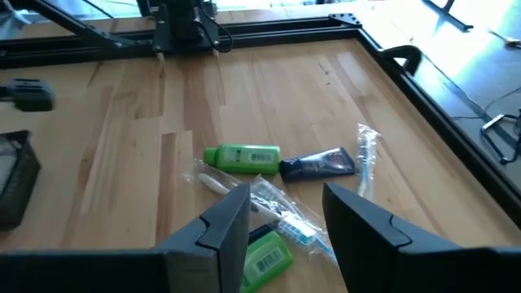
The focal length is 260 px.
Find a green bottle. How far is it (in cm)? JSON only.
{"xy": [242, 157], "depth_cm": 32.8}
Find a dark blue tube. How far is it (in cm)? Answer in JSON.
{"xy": [319, 165], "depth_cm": 33.0}
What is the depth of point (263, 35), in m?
0.549
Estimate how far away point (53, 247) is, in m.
0.272
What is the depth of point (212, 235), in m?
0.063
